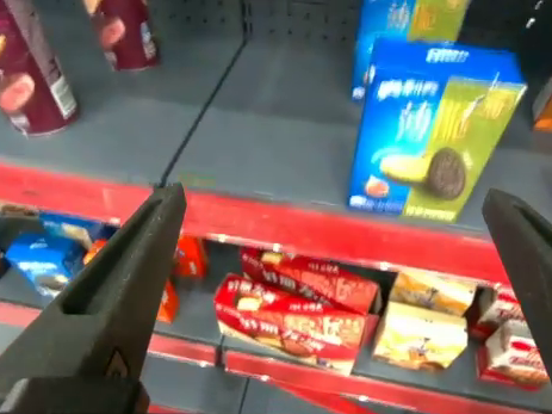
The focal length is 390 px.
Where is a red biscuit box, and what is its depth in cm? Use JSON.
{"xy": [312, 331], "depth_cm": 58.3}
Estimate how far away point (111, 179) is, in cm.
35.8
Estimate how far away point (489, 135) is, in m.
0.27
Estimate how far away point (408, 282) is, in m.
0.63
